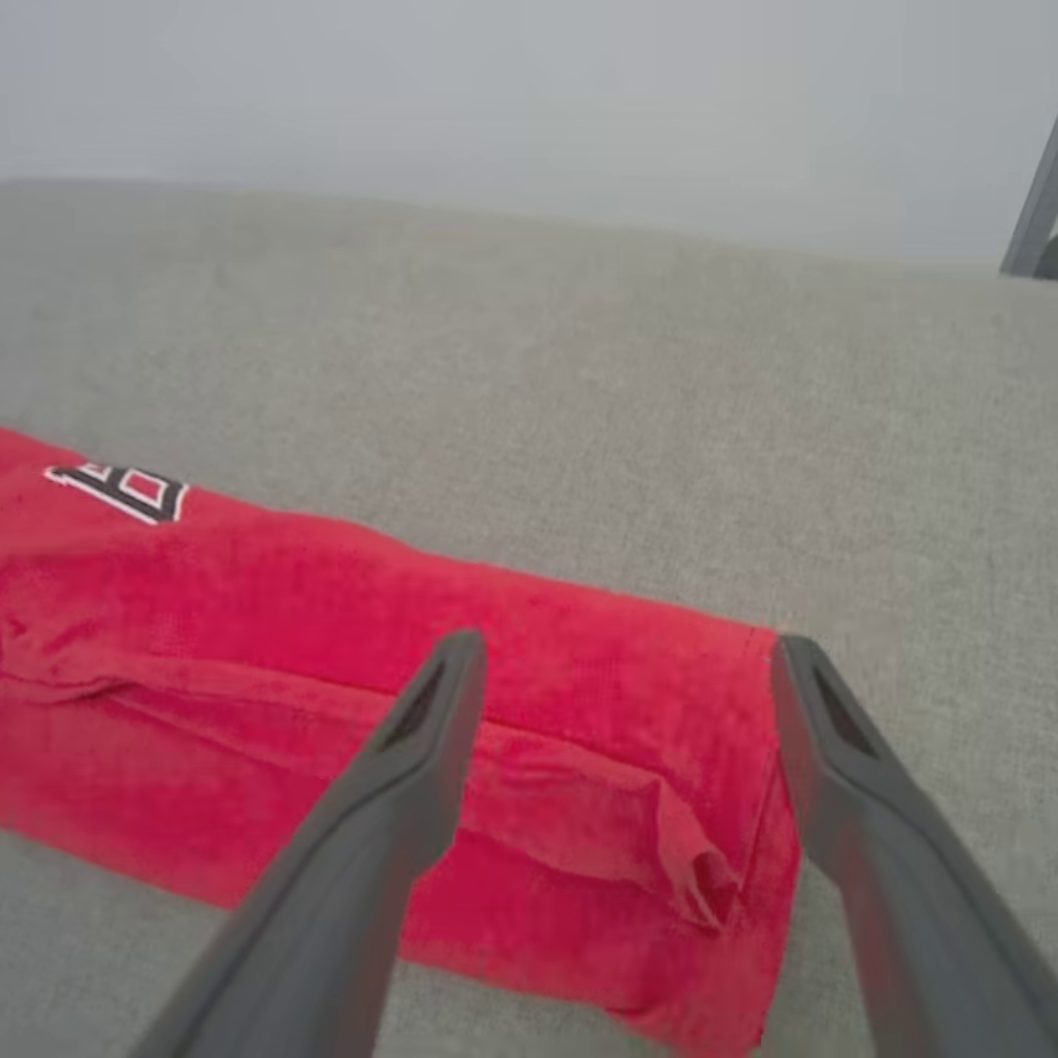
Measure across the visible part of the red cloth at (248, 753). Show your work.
Real span ≈ 11.8 cm
Edges: (203, 900), (322, 519)
Apparent span = √((322 − 203)² + (900 − 519)²) = 399 px
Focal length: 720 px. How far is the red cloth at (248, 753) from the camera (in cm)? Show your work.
Distance from the camera = focal length × real span / apparent span = 720 × 11.8 / 399 = 21.3 cm
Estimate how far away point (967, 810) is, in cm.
20.7
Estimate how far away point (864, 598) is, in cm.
24.8
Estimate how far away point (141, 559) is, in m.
0.244
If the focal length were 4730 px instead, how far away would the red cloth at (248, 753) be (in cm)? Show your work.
Distance from the camera = focal length × real span / apparent span = 4730 × 11.8 / 399 = 139.9 cm
